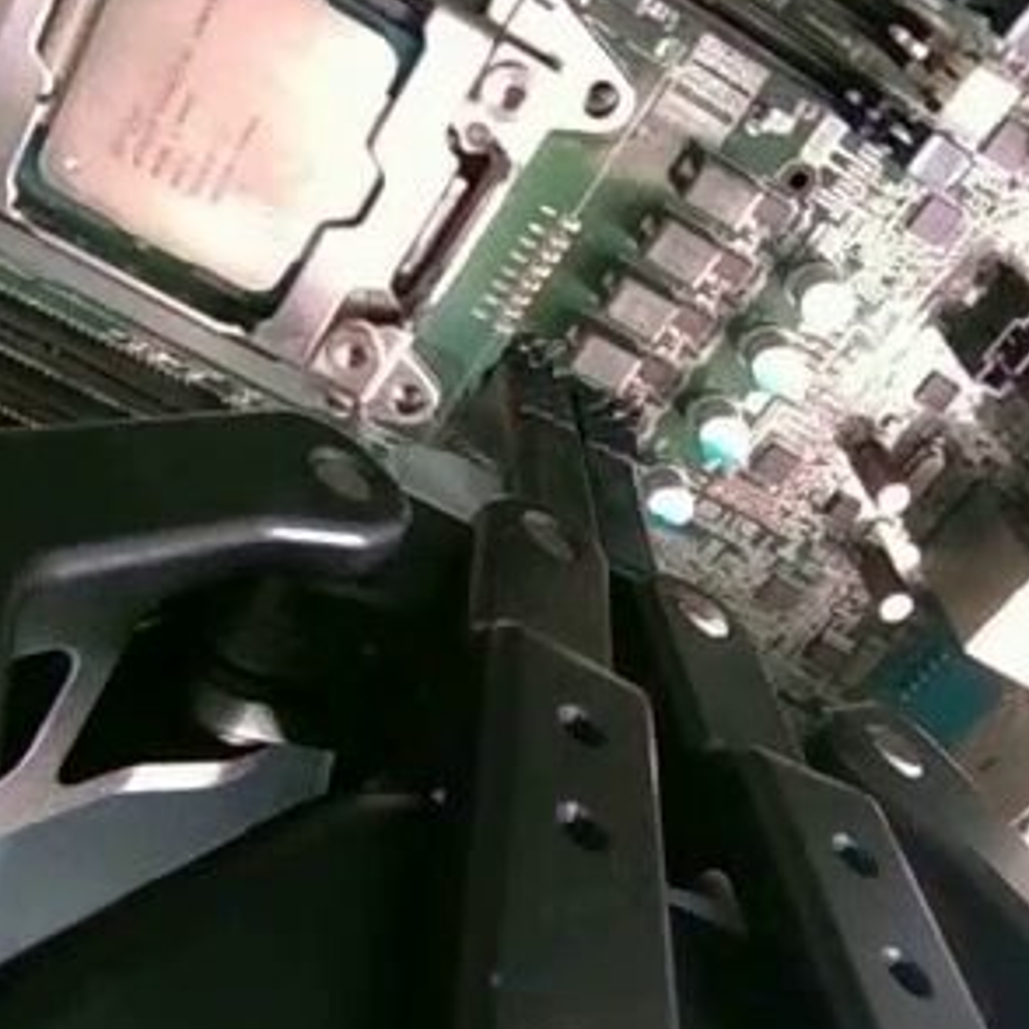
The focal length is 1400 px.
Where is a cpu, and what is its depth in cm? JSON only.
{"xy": [215, 96], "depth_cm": 19.2}
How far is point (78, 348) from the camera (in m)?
0.219
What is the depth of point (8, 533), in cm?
8.8
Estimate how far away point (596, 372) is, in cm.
21.6
